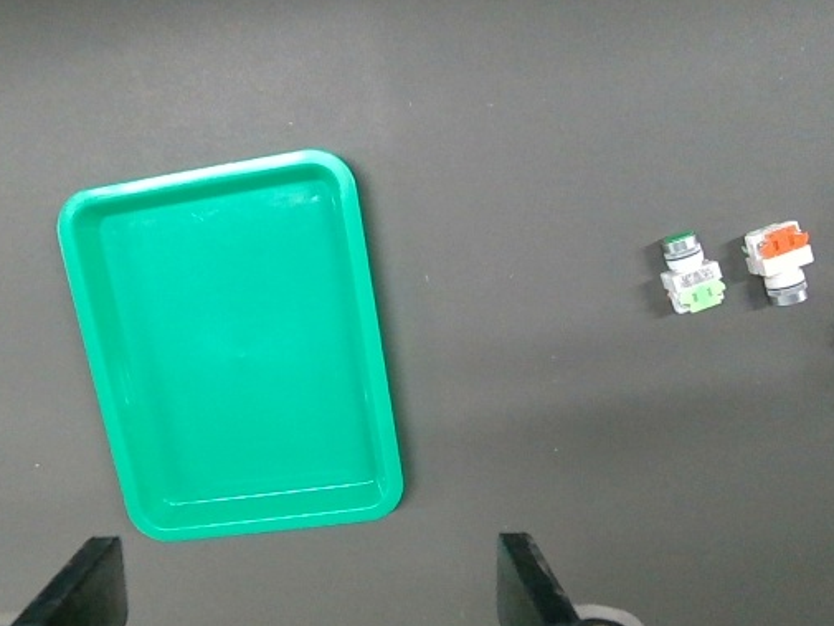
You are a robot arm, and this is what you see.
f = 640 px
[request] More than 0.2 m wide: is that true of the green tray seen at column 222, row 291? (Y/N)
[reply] Y
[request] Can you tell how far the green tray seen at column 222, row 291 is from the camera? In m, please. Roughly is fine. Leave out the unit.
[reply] 0.58
